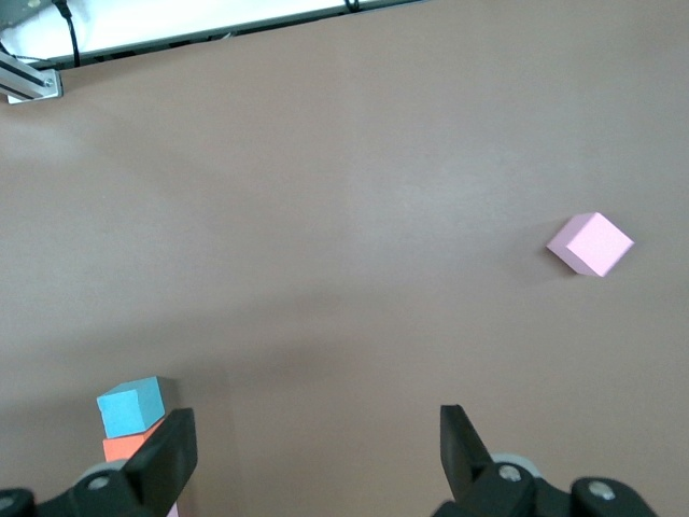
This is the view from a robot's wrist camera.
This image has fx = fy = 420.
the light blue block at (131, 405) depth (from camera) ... 0.564 metres.
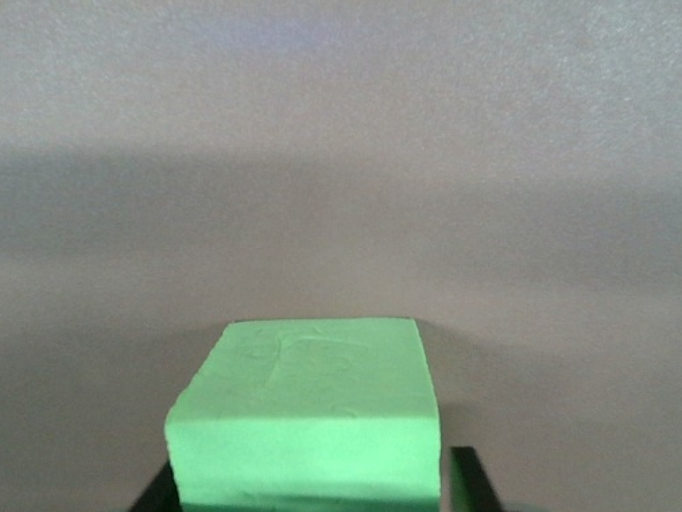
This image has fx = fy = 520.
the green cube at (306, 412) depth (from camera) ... 0.114 metres.
